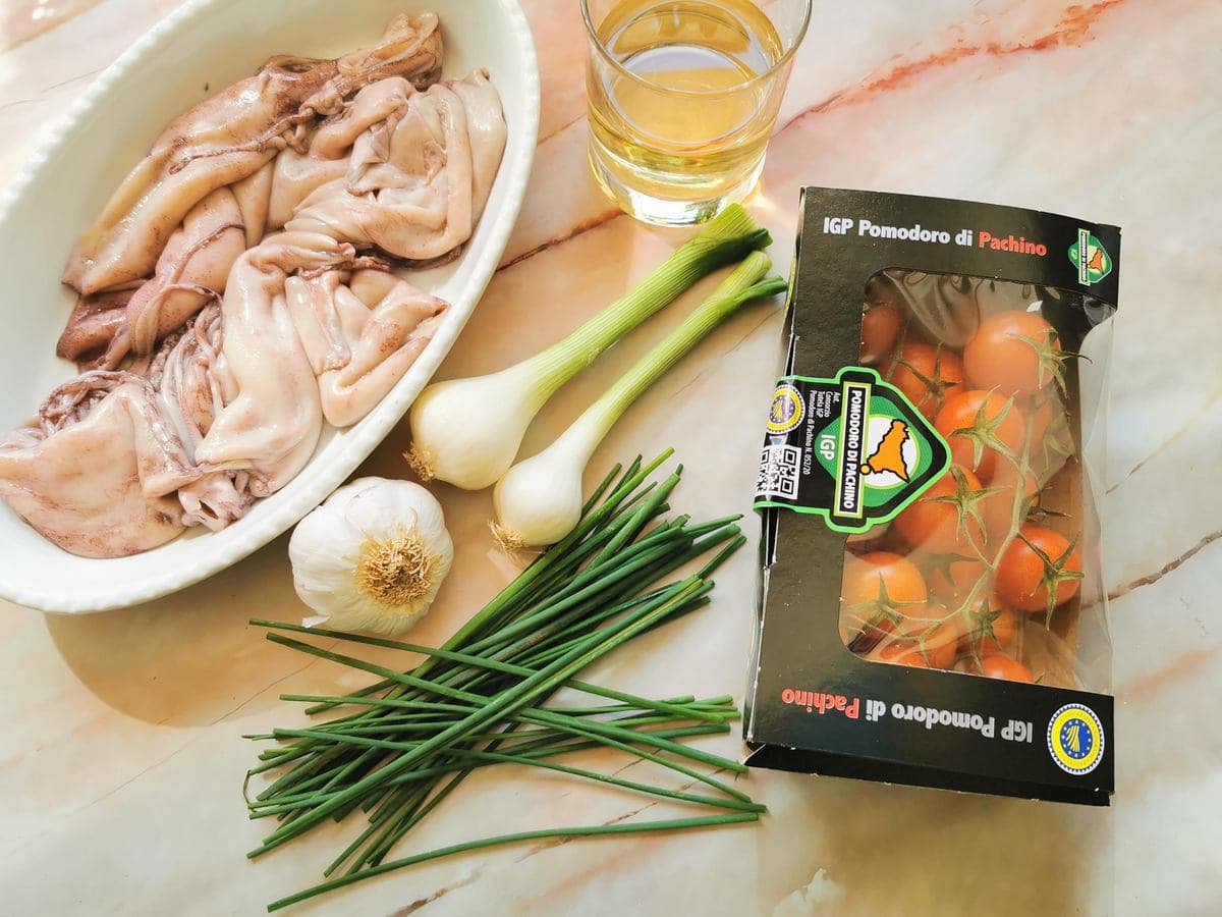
Query: open gripper how much for the garlic bulb papery skin at (372, 556) (m)?
Result: 0.059
Query: Judging by the image, how wide do you think the package of cherry tomatoes at (940, 501) is (m)?
Result: 0.102
Query: Work out how long the raw squid at (236, 146) is. In m, please.
Result: 0.157
Query: I'm curious how wide the cherry tomato at (1012, 354) is. In m, please.
Result: 0.030
Query: How far away from the viewer does the raw squid at (236, 146) sit (m)?
Result: 0.530
Query: Teleop here, how wide is the green sticker on package at (845, 450) so I can set the jaws (m)?
Result: 0.050
Query: How big is the package of cherry tomatoes at (940, 501) along its longest side (m)?
Result: 0.175
